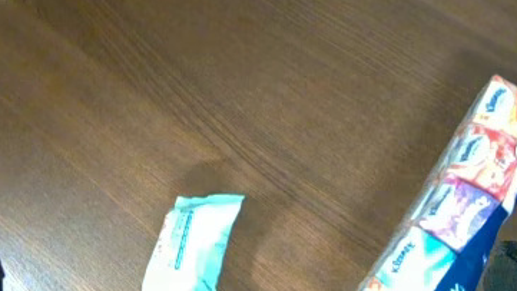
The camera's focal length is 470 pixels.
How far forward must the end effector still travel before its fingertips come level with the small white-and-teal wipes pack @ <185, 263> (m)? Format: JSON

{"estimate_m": 0.220}

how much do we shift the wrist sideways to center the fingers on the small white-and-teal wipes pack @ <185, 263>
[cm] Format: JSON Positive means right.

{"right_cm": -6.4}

